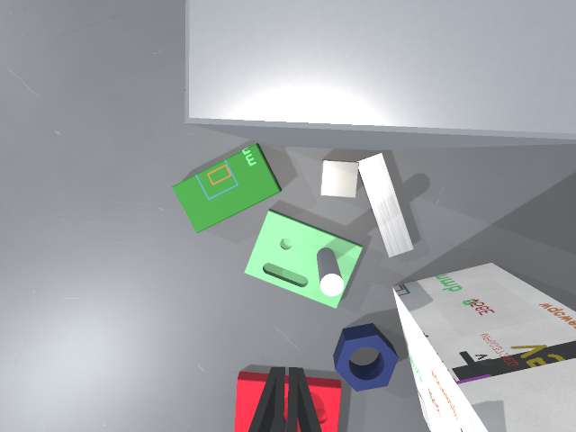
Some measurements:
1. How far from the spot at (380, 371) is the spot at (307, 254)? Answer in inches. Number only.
4
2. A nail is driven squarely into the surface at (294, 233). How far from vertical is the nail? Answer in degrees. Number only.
1
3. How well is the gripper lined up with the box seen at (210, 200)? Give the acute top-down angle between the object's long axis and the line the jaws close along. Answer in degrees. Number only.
28
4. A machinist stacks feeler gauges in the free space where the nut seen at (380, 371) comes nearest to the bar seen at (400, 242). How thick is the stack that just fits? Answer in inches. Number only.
2
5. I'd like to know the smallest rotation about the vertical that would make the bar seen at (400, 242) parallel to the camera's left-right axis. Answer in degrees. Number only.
70
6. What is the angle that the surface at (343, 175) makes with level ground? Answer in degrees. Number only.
0
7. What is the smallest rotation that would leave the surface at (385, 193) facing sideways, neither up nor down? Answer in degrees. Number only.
90
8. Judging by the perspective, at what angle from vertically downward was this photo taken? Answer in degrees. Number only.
9
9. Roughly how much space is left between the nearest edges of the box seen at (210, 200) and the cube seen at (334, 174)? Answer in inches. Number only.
1
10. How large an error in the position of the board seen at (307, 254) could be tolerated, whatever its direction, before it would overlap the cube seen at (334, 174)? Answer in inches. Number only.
1
